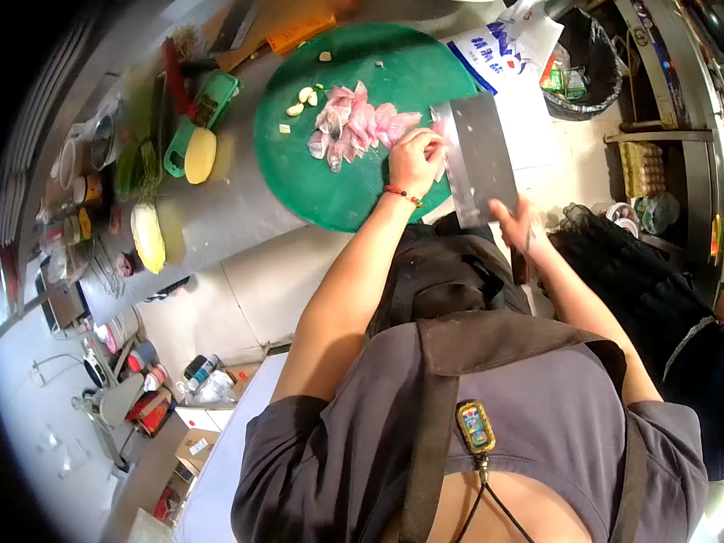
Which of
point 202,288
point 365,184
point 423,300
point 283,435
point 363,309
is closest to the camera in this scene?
point 283,435

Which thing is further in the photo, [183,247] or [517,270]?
[183,247]

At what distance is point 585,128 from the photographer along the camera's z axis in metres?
1.061

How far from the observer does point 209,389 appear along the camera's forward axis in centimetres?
159.9

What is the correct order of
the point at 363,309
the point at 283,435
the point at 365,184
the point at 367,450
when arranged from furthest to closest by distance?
the point at 365,184
the point at 363,309
the point at 283,435
the point at 367,450

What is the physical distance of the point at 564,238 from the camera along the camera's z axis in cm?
100.6

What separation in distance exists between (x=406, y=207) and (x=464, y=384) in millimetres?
276

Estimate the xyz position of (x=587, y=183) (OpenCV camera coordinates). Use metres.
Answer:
(1.308, -0.563, 1.196)

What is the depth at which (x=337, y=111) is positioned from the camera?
1.348ft

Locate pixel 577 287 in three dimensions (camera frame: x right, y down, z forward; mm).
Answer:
(287, 18, 292)

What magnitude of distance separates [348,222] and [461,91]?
31.9 centimetres

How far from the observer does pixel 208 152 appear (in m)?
0.494

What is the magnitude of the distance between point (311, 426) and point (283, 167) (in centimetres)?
43.9

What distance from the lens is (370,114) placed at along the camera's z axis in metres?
0.424

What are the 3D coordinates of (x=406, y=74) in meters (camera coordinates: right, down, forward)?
(0.062, -0.351, 0.402)

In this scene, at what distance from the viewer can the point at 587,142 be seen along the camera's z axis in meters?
1.098

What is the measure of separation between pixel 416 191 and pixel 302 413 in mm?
324

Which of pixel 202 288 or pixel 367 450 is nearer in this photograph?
pixel 367 450

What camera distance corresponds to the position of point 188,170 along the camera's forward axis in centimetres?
49.9

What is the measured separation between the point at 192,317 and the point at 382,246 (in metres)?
1.926

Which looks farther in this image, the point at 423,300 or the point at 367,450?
the point at 423,300

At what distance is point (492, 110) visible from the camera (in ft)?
1.181

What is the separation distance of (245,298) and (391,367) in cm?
163.8
